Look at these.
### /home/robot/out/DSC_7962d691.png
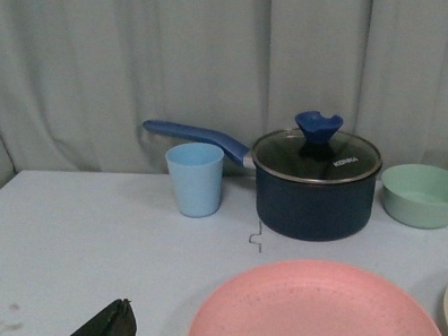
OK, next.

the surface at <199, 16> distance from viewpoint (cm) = 58.9
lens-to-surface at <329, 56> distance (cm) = 59.7
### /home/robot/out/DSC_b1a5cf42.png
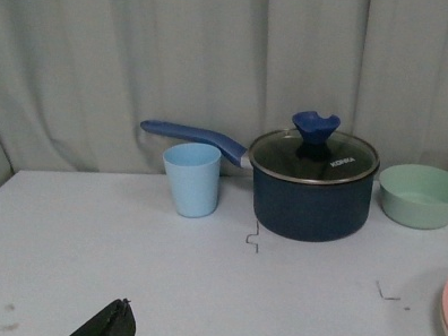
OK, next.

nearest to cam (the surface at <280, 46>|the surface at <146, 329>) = surface at <146, 329>
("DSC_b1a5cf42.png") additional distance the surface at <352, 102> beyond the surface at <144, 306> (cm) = 15.5
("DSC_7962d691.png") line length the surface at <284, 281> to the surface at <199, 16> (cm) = 34.4
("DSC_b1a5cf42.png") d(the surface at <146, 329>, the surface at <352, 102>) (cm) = 40.4
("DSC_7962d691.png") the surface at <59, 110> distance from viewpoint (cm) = 69.3
